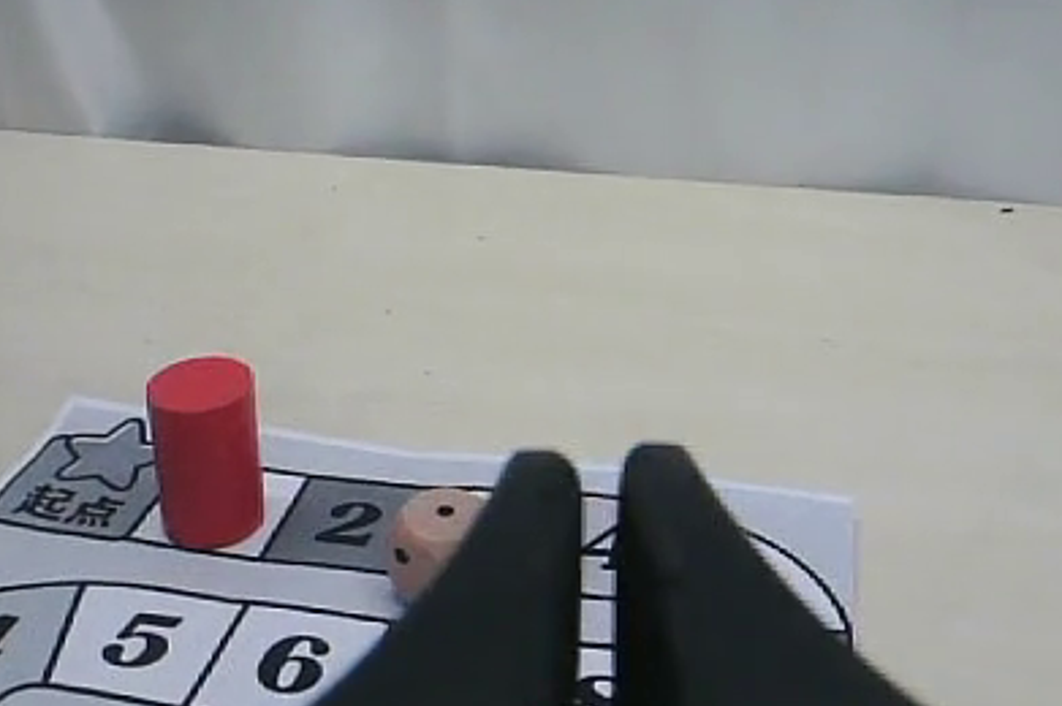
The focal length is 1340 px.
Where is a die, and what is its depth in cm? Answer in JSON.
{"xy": [435, 519], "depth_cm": 41.8}
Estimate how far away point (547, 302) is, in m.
0.605
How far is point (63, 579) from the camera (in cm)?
43.3
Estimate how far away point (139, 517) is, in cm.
46.3
